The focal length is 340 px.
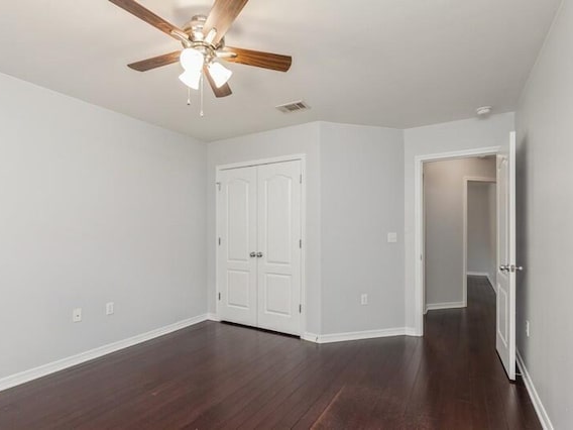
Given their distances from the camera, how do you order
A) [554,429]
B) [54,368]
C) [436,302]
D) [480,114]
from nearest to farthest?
[554,429] < [54,368] < [480,114] < [436,302]

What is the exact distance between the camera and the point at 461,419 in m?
2.23

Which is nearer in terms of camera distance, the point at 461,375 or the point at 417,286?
the point at 461,375

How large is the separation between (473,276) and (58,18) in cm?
907

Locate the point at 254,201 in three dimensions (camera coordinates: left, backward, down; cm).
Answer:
(40, -420, -17)

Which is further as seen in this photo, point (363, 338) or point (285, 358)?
point (363, 338)

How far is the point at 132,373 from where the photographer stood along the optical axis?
9.32 feet

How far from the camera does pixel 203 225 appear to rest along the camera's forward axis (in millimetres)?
4519

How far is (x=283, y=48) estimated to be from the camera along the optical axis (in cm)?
220

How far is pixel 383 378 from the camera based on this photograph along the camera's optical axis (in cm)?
281

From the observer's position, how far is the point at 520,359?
301 centimetres

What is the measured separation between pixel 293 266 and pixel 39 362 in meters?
2.53

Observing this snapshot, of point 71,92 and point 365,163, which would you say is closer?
point 71,92

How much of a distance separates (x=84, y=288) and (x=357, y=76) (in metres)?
3.06

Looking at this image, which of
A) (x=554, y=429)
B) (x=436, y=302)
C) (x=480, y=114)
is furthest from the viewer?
(x=436, y=302)

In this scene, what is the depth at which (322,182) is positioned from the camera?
3.76m

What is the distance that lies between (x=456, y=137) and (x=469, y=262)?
5.85 metres

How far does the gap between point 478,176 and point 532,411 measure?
388 cm

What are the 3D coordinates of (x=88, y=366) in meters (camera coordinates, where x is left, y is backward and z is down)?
(1.79, -2.96, 1.37)

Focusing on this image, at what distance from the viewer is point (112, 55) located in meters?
2.27

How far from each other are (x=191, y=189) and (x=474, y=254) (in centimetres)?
733

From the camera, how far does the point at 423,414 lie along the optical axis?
2282 millimetres

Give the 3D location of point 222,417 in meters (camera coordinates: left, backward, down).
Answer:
(0.43, -2.21, 1.34)
